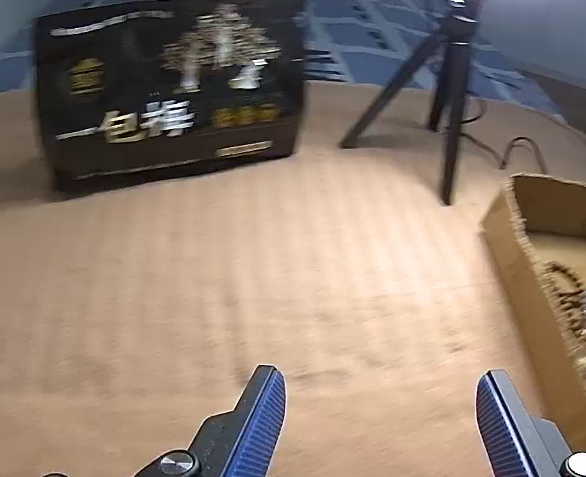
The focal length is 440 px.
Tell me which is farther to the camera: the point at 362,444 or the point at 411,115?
the point at 411,115

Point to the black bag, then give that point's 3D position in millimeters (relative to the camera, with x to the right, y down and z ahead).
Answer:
(171, 113), at (-105, -104, 354)

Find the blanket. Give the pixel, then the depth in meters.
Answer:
(87, 314), 0.284 meters

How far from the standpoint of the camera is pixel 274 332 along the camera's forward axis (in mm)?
293

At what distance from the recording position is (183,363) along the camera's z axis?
0.27 metres

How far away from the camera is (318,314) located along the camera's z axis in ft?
1.01

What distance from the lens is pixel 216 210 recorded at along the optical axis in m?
0.37

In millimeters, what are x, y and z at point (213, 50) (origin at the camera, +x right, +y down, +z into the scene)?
(-71, -156, 346)

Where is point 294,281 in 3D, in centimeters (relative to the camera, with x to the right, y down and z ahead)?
(0.1, 3.1, 32.5)

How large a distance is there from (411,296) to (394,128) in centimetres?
24.8

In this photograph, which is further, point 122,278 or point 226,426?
point 122,278

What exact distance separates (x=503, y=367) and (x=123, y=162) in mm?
345

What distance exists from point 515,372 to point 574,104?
1816 mm

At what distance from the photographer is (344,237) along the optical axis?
0.36m

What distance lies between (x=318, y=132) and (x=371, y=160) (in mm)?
69

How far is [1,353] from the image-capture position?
0.25 meters

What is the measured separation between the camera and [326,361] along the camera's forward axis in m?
0.28

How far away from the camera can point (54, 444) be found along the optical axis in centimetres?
21.9
